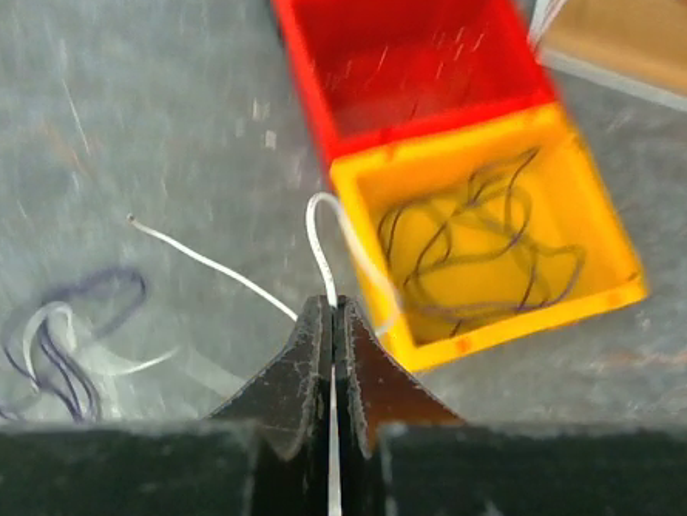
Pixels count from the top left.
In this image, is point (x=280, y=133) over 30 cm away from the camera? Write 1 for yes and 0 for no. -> 1
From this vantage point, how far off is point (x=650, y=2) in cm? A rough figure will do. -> 46 cm
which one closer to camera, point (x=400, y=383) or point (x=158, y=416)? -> point (x=400, y=383)
